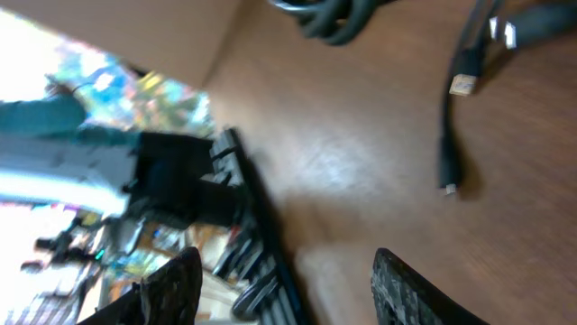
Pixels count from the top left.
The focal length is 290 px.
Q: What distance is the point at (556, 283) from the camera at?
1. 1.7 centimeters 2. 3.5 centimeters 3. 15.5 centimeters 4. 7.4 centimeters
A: 3
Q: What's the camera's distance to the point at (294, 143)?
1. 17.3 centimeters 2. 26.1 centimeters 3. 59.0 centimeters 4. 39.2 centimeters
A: 4
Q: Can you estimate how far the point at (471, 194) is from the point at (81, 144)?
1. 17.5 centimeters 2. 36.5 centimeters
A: 2
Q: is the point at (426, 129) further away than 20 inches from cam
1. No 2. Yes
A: 1
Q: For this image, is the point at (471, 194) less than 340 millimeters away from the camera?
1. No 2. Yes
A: 2
